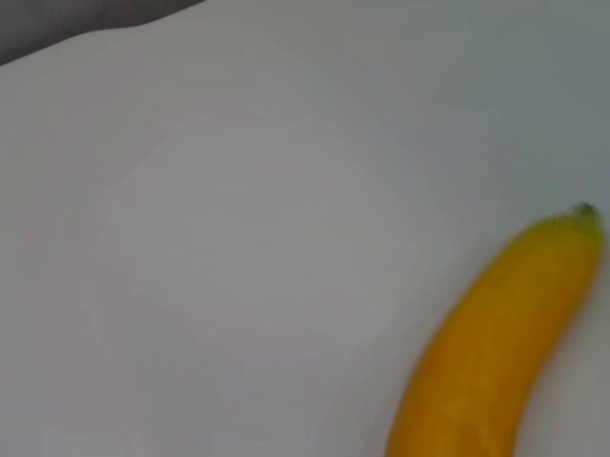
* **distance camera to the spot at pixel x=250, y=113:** 35 cm
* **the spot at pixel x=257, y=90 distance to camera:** 36 cm
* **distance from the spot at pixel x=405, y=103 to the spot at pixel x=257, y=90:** 9 cm
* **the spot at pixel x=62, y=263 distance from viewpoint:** 30 cm
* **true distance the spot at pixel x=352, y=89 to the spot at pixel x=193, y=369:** 19 cm
